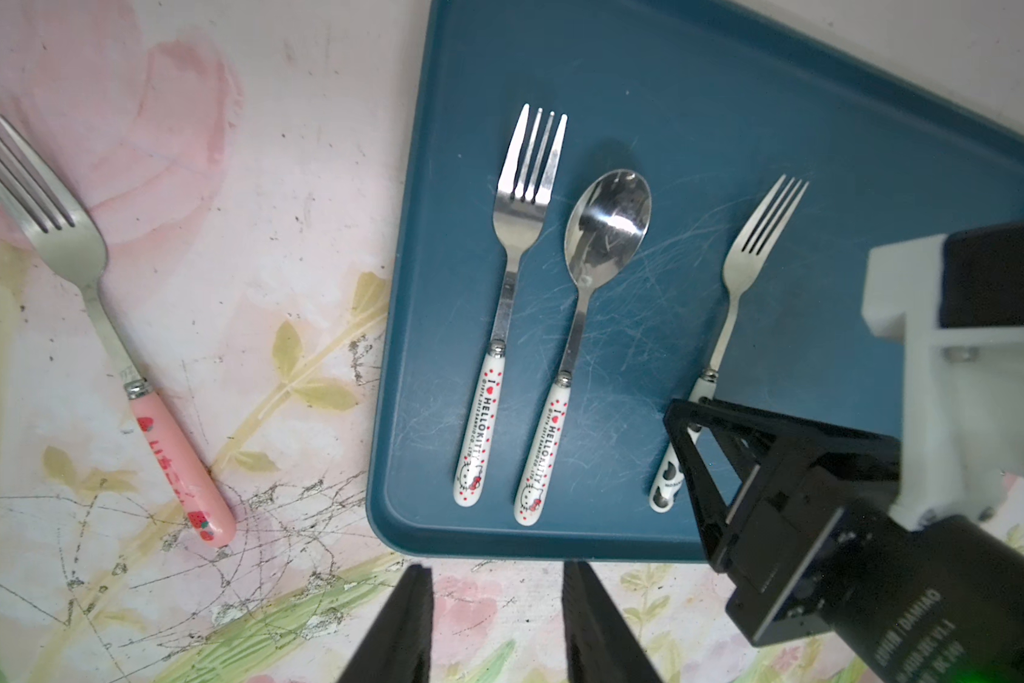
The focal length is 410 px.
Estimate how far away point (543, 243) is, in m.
0.190
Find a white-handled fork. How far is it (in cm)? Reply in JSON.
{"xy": [754, 244], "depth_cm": 20.7}
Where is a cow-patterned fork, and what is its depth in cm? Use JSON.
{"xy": [523, 195], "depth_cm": 17.7}
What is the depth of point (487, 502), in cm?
23.5
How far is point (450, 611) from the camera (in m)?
0.263
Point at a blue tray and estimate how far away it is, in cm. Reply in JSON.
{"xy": [697, 95], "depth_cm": 18.2}
